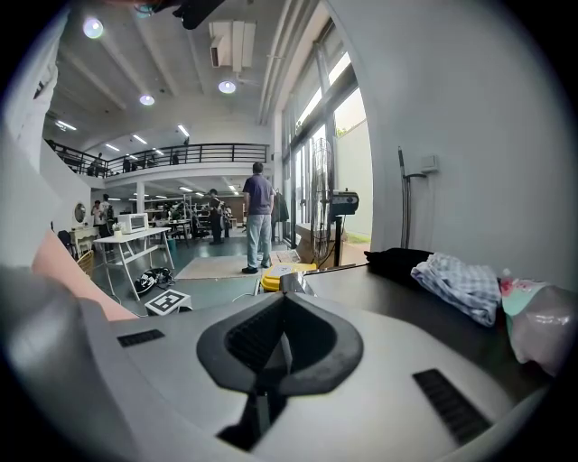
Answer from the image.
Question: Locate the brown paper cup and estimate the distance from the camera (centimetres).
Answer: I can't answer that: there isn't a brown paper cup in the photo.

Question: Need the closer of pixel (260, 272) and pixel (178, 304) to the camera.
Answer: pixel (178, 304)

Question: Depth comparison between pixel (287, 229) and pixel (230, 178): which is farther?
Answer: pixel (230, 178)

